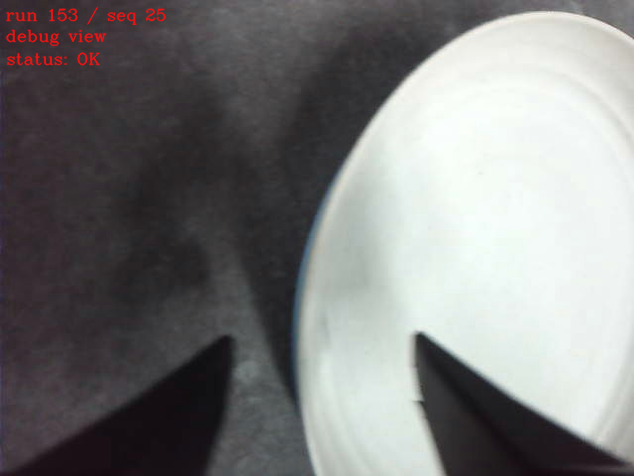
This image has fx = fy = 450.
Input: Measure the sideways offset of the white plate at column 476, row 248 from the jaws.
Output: Right 4.9 centimeters
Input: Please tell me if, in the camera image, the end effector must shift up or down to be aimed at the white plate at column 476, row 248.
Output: Up
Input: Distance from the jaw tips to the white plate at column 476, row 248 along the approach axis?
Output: 3.3 centimeters
